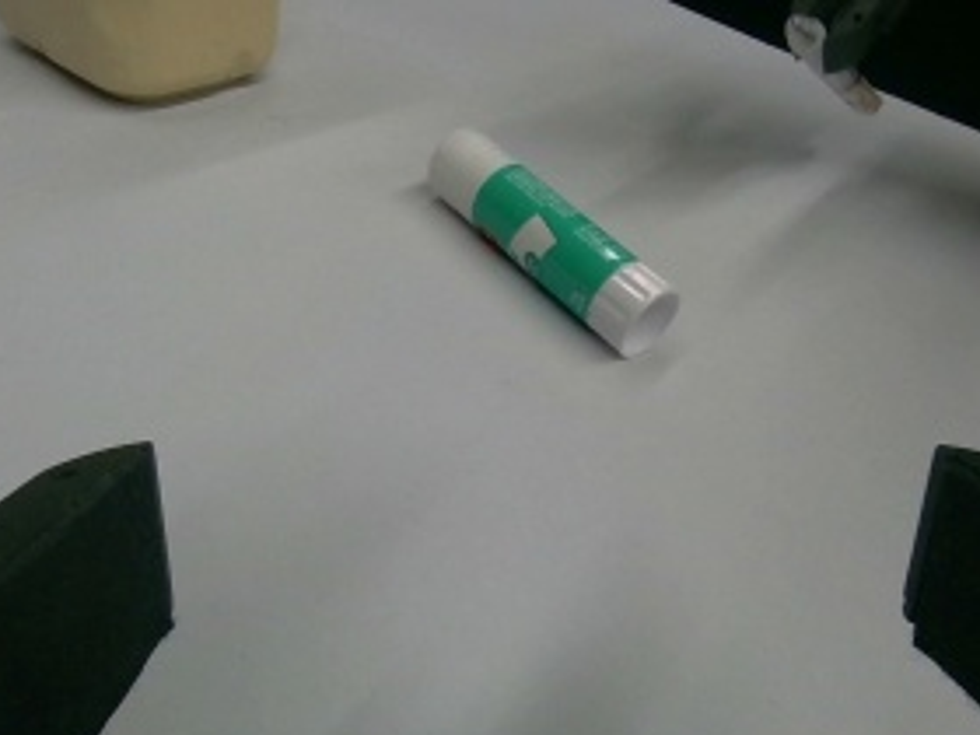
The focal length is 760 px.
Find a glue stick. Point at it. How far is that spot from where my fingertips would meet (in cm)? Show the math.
Where the fingertips would meet: pixel (534, 470), depth ≈ 11.4 cm
Glue stick: pixel (558, 239), depth ≈ 23.1 cm
Forward = object depth − fingertip depth = 23.1 − 11.4 = 11.7 cm
Right of the fingertips ≈ 1.7 cm
Down from the fingertips ≈ -6.2 cm
Distance = √(forward² + right² + down²) = √(11.7² + 1.7² + (-6.2)²) = 13.3 cm
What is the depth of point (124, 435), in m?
0.171
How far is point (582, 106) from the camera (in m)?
0.369
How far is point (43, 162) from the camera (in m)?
0.236
